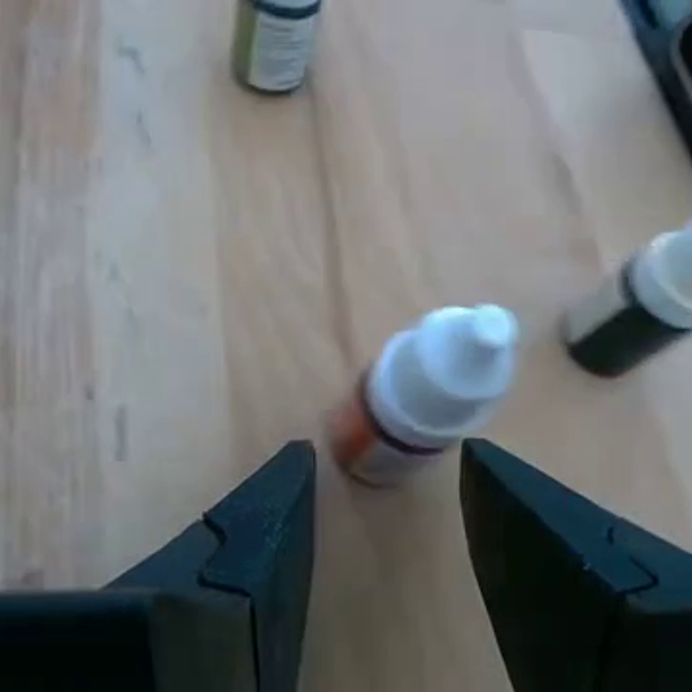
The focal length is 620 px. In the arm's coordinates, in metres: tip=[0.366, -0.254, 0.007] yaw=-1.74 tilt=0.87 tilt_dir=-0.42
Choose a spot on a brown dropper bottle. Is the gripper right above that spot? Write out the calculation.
Brown dropper bottle: at (421, 396)
Spot straight below the gripper: (383, 461)
Offset right in the image ≈ -0.003 m
Offset up in the image ≈ 0.001 m
Image right, in the arm's axes = (cos(yaw), sin(yaw)) = (cos(-1.74), sin(-1.74)) = (-0.168, -0.986)
Image up, in the arm's axes = (-sin(yaw), cos(yaw)) = (0.986, -0.168)
Move = offset right · image right + offset up · image up = -0.003 · (-0.168, -0.986) + 0.001 · (0.986, -0.168) = (0.001, 0.003) m
Goal = tip + move = (0.366, -0.254) + (0.001, 0.003) = (0.367, -0.251) m
Distance to move = √(0.001² + 0.003²) = 0.003 m
Lined up (within 0.02 m)? 0.003 < 0.02, so yes
